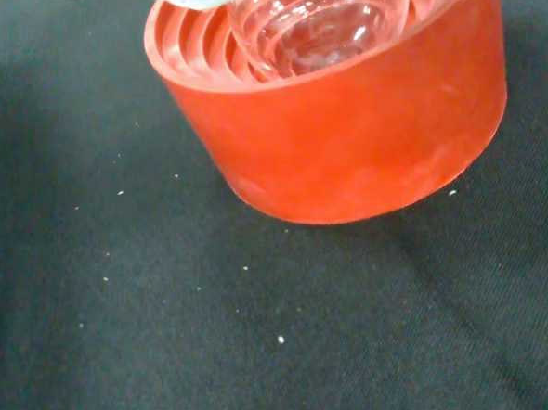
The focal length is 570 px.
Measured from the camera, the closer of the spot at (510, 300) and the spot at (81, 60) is the spot at (510, 300).
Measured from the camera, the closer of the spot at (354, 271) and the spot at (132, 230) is the spot at (354, 271).
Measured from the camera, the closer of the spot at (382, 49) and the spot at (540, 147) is the spot at (382, 49).
